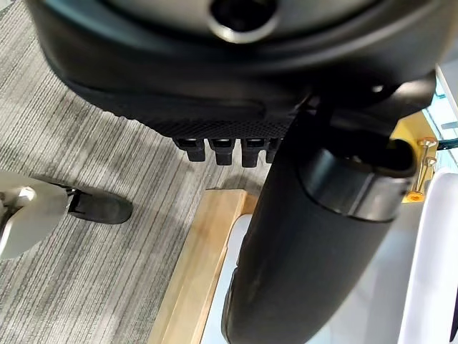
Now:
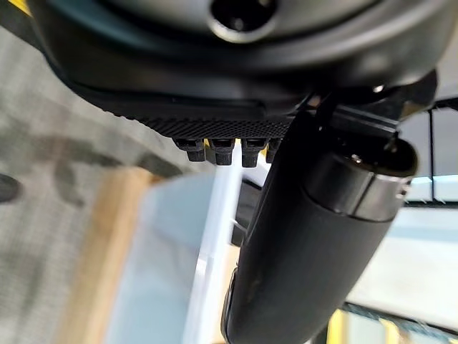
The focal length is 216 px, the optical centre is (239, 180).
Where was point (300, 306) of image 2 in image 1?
on the gripper
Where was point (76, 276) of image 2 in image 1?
[169, 305]
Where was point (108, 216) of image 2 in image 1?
[204, 241]
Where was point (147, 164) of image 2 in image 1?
[243, 184]
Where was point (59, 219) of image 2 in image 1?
[159, 239]
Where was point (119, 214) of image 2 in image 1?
[217, 241]
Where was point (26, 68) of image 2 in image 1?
hidden
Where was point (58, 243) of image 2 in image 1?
[156, 264]
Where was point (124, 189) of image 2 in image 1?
[222, 212]
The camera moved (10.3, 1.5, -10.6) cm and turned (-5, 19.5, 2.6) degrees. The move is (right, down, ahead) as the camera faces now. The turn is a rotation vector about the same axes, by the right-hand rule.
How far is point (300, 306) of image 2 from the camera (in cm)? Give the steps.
Match in image 1: it moves with the camera, so can't triangulate
Depth by eye ≈ 8.4 cm
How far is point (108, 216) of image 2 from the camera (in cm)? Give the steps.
Match in image 1: (204, 241)
Lens distortion: small
Corrected for the turn = (204, 241) rotated by (5, -19.5, -2.6) degrees = (125, 230)
Disparity in x = 125 - 108 = 17 px
Pixels from centre = 125 - 239 = -114 px
Depth = (focal length * move right - pixels from centre * move ahead) / disparity = (216 * 10.3 - (-114) * (-10.6)) / 17 = (2224.8 - 1208.4) / 17 = 1016.4 / 17 = 59.8 cm
